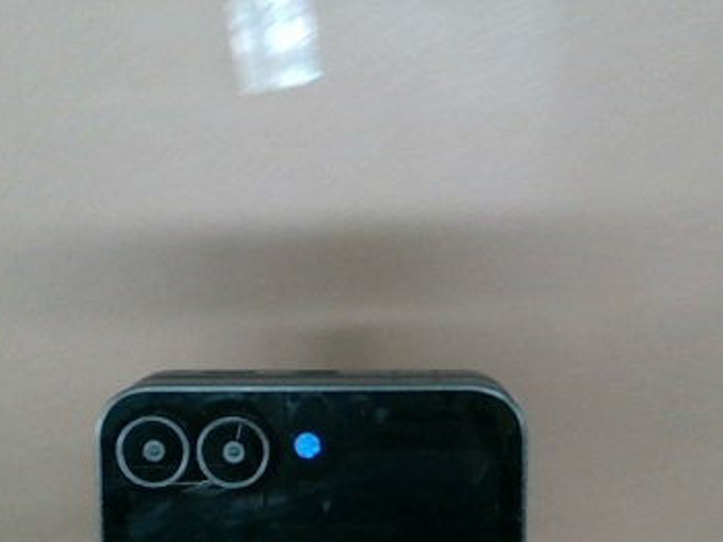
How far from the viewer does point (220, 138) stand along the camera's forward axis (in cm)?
26.5

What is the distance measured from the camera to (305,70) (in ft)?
0.859

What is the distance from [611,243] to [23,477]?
22.4cm

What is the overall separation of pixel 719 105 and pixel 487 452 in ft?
0.615

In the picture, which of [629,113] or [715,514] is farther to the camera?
[715,514]

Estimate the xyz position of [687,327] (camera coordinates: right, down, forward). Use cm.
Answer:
(11.5, 2.0, 27.8)

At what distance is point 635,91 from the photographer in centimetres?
26.4

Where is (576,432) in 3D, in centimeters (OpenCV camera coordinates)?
(7.7, 5.8, 28.4)

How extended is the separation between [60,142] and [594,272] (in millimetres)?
185

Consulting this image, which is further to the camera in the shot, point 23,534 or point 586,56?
point 23,534

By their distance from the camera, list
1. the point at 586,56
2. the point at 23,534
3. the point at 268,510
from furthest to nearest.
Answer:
the point at 23,534 > the point at 586,56 > the point at 268,510

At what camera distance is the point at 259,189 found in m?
0.268

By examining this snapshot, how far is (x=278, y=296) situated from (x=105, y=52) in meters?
0.097

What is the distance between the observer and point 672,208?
0.888ft

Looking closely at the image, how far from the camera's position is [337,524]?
130 mm

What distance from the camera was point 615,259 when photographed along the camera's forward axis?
273mm

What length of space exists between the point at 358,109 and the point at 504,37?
53mm

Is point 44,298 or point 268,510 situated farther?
point 44,298

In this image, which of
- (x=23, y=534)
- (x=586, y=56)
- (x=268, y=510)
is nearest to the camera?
(x=268, y=510)

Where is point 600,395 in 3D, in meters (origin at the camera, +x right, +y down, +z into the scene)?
(0.085, 0.045, 0.281)

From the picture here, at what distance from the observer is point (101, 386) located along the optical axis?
0.915ft

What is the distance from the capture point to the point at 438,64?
26.2 centimetres
